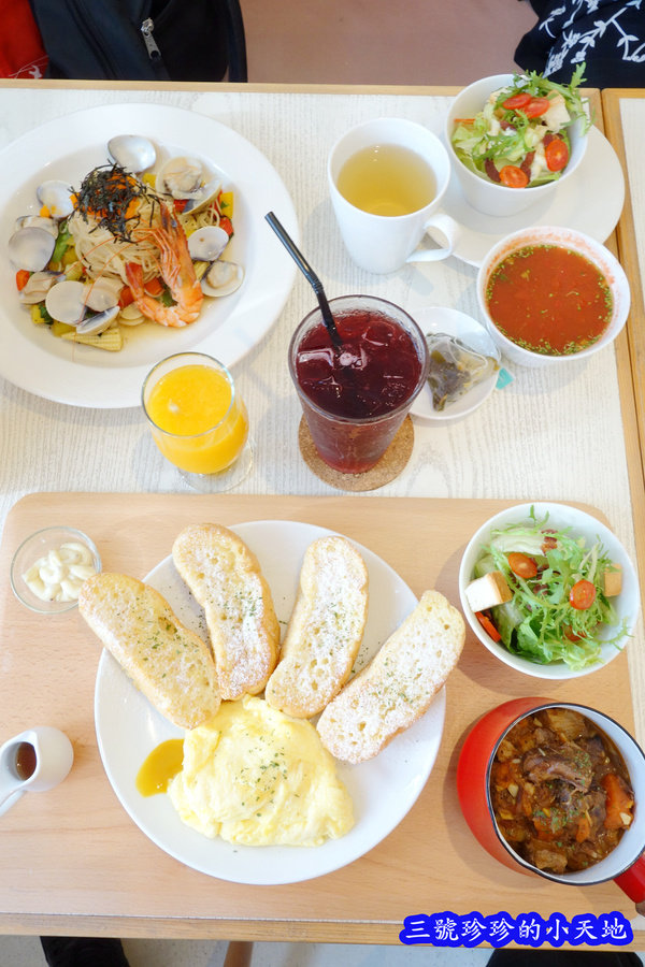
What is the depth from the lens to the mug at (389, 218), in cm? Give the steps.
Edges: (389, 118), (389, 273)
Actual size across the view ≈ 13.1 cm
Apparent size = 273 - 118 = 155 px
Focal length ≈ 750 px
Distance = focal length · actual size / apparent size = 750 · 13.1 / 155 = 63.4 cm
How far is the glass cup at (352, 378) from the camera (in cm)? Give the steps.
Edges: (357, 295), (357, 474)
Actual size across the view ≈ 13.2 cm
Apparent size = 474 - 295 = 179 px
Distance = focal length · actual size / apparent size = 750 · 13.2 / 179 = 55.3 cm
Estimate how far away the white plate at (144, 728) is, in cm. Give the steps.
Edges: (267, 521), (267, 884)
Actual size across the view ≈ 26.2 cm
Apparent size = 884 - 521 = 363 px
Distance = focal length · actual size / apparent size = 750 · 26.2 / 363 = 54.1 cm
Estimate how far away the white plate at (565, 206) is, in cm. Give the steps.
Edges: (445, 213), (624, 176)
Actual size across the view ≈ 16.9 cm
Apparent size = √((624 - 445)² + (213 - 176)²) = 183 px
Distance = focal length · actual size / apparent size = 750 · 16.9 / 183 = 69.3 cm
